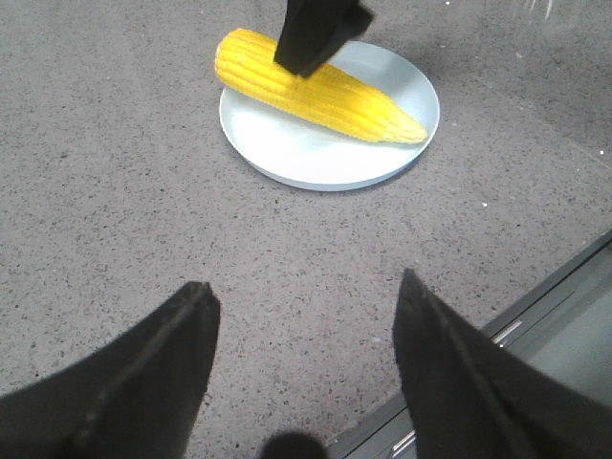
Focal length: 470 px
Query: So how far away from us is the plate at (288, 153) in this picture? Answer in millimetres. No need to be exact.
Result: The distance from the camera to the plate at (288, 153) is 378 mm.
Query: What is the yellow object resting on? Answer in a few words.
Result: On a pale, round plate
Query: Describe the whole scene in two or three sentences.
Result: A yellow object that looks like an ear of corn lies on a pale, round plate on a grey speckled surface. A dark shape at the top partly covers the yellow object, and blurry dark gripper parts show along the bottom. The edge of the surface runs diagonally across the lower right corner.
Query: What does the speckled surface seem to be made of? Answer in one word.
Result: Stone
